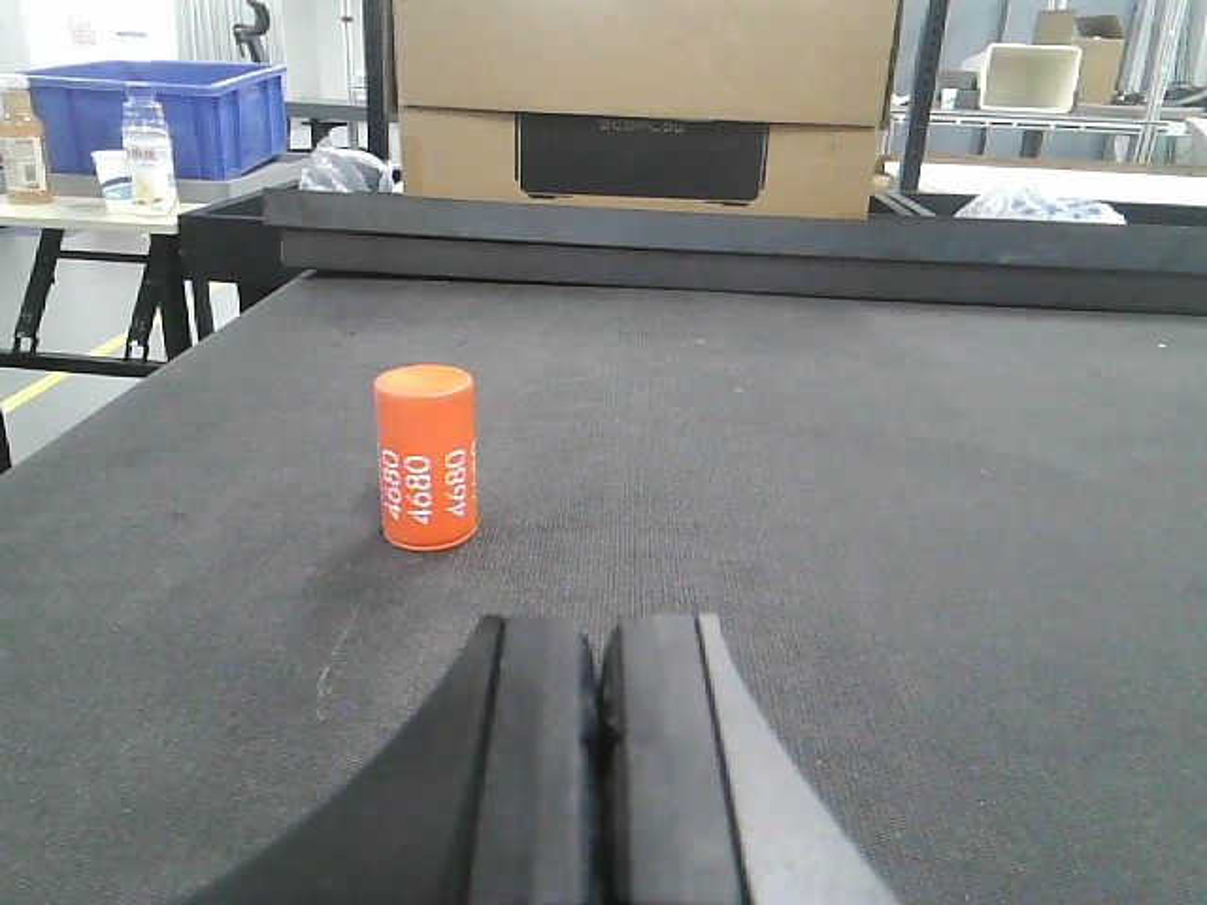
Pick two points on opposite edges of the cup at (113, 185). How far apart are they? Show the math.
Real span: about 9.2 cm
Opposite edges: (107, 150), (119, 211)
Span in pixels = sqrt((119 - 107)^2 + (211 - 150)^2) = 62 px
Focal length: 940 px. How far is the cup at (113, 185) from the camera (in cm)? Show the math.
Distance from the camera = focal length * real span / span in pixels = 940 * 9.2 / 62 = 139.5 cm
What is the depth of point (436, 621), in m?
0.39
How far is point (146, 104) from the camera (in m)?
1.35
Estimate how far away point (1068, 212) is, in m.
1.60
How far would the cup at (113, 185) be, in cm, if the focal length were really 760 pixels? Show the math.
Distance from the camera = focal length * real span / span in pixels = 760 * 9.2 / 62 = 112.8 cm
